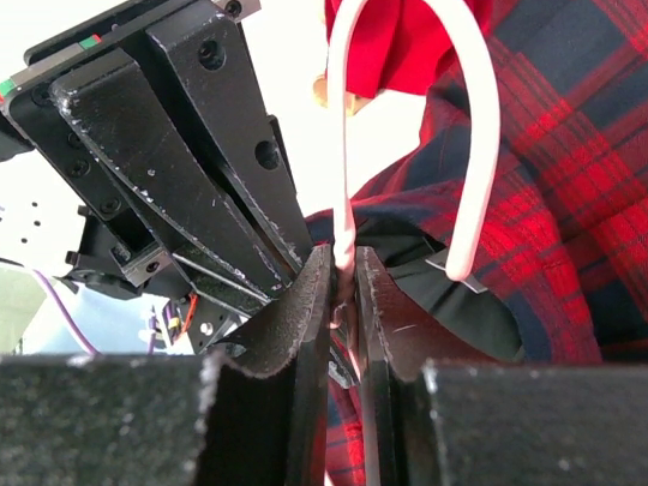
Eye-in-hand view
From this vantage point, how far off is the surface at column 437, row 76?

38.7 centimeters

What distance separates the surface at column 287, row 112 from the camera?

54.4 centimeters

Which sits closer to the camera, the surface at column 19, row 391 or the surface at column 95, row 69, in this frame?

The surface at column 19, row 391

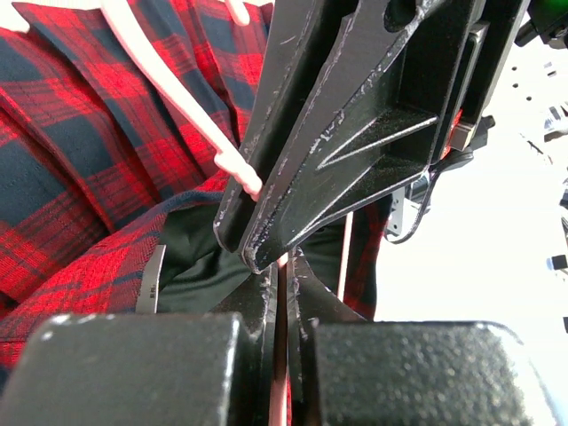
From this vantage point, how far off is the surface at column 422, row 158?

12.3 centimeters

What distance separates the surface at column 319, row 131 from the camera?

9.4 centimeters

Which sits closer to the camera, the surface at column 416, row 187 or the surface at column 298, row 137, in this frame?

The surface at column 298, row 137

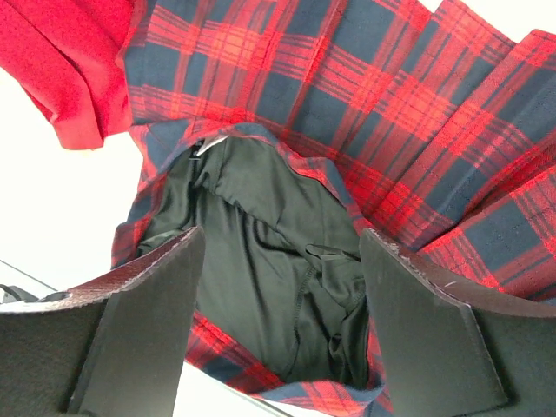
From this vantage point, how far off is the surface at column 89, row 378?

6.6 centimeters

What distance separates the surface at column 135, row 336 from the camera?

8.3 centimeters

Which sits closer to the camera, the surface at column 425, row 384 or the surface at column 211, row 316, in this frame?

The surface at column 425, row 384

